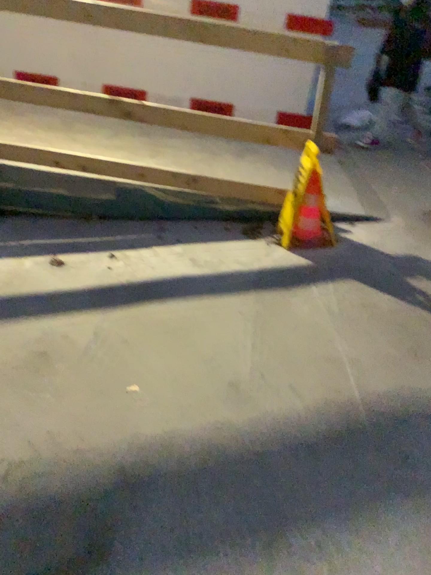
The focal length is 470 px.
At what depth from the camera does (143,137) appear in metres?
4.26

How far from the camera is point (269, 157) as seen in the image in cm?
419

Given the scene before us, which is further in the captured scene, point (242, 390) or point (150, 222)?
point (150, 222)

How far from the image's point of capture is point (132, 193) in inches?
136

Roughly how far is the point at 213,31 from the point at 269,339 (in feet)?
6.13

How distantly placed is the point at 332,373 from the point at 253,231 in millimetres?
1482

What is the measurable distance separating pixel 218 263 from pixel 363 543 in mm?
1794

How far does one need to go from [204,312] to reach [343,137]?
2.95 metres

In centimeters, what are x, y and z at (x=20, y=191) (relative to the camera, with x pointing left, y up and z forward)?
(143, 66, 348)

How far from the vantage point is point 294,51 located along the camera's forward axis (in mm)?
2918

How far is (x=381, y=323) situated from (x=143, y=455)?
4.36 feet

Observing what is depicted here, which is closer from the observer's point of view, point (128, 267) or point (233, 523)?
point (233, 523)

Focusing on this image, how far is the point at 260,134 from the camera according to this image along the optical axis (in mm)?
3211

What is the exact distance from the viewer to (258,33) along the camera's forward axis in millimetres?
2887

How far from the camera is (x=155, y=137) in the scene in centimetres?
431

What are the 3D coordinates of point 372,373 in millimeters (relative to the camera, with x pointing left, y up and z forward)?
(-675, -391, 2023)

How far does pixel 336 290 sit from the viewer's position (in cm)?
260

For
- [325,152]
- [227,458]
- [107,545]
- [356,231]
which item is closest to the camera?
[107,545]

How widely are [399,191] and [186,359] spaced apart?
8.92 ft

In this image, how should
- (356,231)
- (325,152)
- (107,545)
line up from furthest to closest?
(325,152)
(356,231)
(107,545)

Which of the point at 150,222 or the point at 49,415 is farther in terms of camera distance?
the point at 150,222

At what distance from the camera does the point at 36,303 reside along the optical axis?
2561 mm

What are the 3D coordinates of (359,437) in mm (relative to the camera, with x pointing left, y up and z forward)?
(-527, -571, 1728)
